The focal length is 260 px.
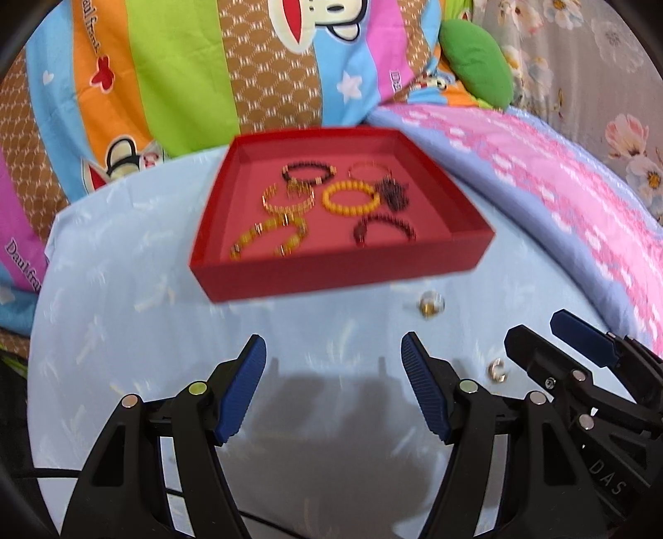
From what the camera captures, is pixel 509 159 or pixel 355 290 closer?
pixel 355 290

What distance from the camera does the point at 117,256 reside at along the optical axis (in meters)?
0.224

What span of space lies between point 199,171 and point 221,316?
0.246m

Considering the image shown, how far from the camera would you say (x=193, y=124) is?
0.302m

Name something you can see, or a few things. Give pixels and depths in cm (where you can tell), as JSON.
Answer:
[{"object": "silver open ring", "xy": [497, 370]}, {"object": "small gold ring", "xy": [431, 306]}, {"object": "light blue cloth", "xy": [124, 332], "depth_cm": 16.7}, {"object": "red tray", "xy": [340, 274], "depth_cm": 18.6}]

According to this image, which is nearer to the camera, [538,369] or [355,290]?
[538,369]

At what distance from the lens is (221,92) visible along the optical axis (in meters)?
0.289

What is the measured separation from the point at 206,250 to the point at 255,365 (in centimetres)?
12.3

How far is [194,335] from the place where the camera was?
174mm

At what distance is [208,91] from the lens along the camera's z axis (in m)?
0.278

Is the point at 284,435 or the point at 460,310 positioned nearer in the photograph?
the point at 284,435

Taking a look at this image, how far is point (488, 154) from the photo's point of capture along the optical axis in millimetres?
328

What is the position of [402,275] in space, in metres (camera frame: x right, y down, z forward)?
(0.057, 0.005, 0.201)

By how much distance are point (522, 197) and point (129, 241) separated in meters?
0.501

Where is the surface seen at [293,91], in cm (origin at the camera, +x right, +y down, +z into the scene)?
(-5.9, -27.9, 32.8)

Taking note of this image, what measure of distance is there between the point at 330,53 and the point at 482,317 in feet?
1.425

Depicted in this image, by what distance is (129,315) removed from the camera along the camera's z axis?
0.179 meters

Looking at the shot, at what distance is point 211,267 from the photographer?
0.511 ft
